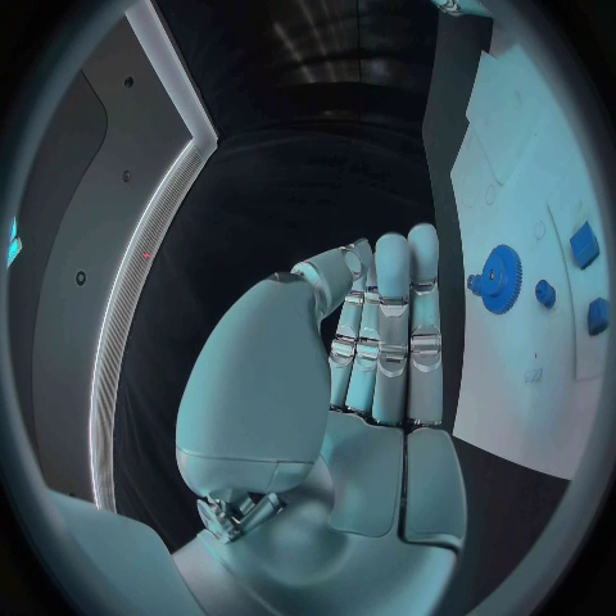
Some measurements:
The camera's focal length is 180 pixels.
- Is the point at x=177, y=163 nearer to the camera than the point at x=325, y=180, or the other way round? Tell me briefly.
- the point at x=325, y=180
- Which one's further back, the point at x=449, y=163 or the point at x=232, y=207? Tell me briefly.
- Looks like the point at x=232, y=207.
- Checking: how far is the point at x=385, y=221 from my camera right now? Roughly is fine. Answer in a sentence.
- It's 693 millimetres away.
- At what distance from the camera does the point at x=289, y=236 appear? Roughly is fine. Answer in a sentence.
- Its depth is about 759 millimetres.
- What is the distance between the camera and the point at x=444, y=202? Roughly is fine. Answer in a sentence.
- Its depth is about 286 millimetres.
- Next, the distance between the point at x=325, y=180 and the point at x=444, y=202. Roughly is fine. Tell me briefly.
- Roughly 673 millimetres in a straight line.
